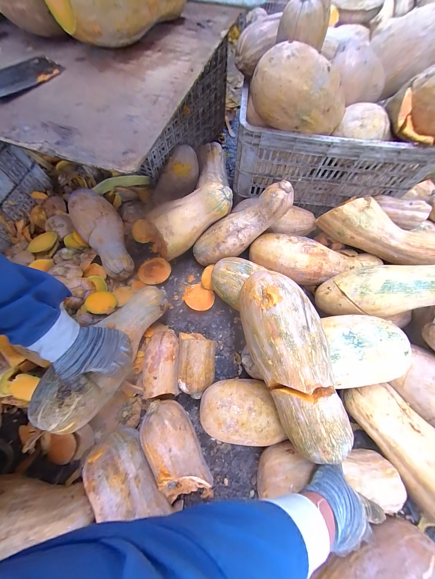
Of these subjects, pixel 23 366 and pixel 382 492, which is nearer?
pixel 382 492

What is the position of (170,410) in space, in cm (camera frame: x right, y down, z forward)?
(-9.6, 24.6, 39.1)

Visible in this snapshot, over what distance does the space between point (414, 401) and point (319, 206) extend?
0.557m

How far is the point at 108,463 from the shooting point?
0.342 m

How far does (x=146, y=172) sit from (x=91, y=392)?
0.655 meters

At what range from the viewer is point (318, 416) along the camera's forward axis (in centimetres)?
29.6

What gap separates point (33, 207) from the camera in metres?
0.646

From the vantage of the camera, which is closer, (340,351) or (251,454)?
(340,351)

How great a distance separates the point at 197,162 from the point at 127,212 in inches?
11.57

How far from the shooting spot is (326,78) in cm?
35.6

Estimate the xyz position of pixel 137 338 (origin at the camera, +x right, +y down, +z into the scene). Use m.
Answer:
(-0.188, 0.116, 0.452)

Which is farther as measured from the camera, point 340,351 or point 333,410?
point 340,351

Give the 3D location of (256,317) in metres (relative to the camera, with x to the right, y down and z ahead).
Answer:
(0.068, 0.049, 0.335)

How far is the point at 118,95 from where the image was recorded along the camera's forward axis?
367 mm

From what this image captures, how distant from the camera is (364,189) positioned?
0.561 metres

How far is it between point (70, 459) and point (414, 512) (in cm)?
73.5

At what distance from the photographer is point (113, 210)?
58.5 cm

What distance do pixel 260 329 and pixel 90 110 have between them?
1.658ft

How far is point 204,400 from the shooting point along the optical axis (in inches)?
15.34

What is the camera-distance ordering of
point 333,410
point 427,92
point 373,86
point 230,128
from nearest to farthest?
1. point 333,410
2. point 427,92
3. point 373,86
4. point 230,128

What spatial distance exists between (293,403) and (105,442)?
353mm

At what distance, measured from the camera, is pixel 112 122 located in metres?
0.348

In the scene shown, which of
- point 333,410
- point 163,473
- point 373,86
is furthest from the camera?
point 373,86
